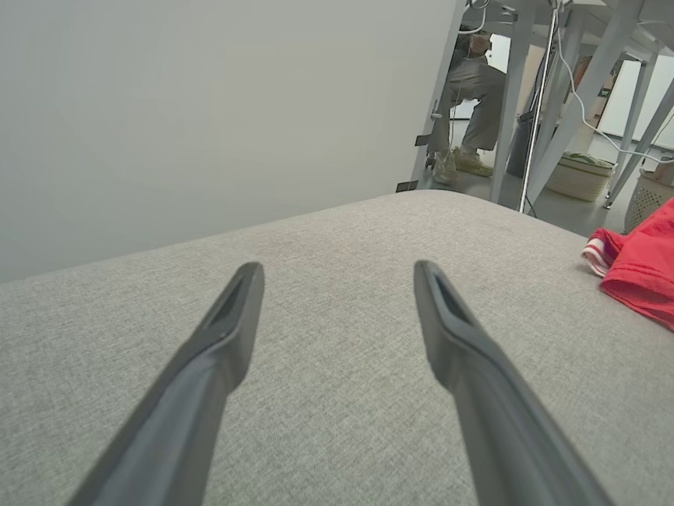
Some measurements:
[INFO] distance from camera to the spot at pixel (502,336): 0.24 m
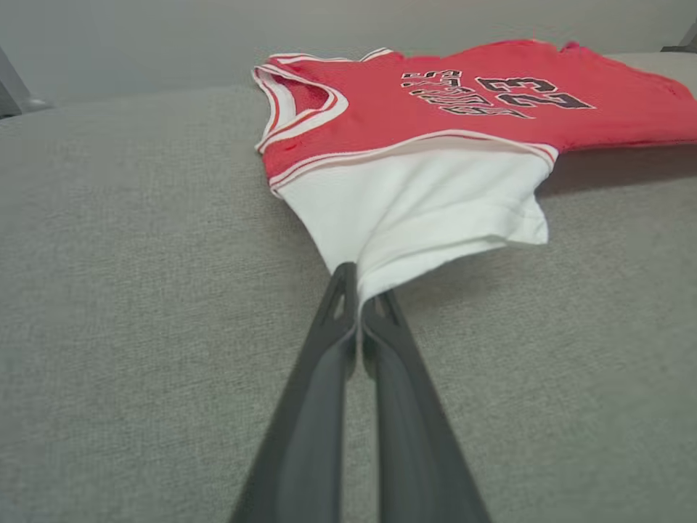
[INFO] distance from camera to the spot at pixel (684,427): 0.18 m
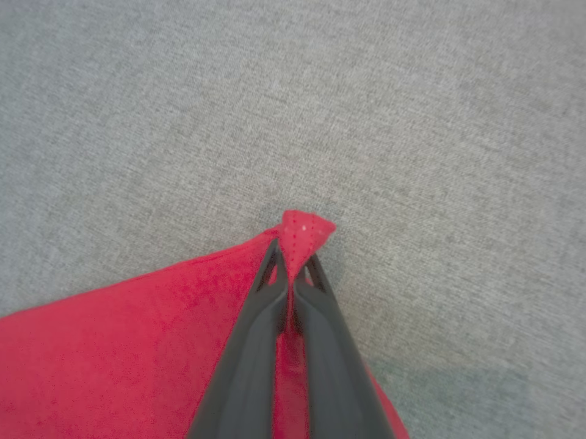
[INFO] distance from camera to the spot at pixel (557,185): 0.12 m
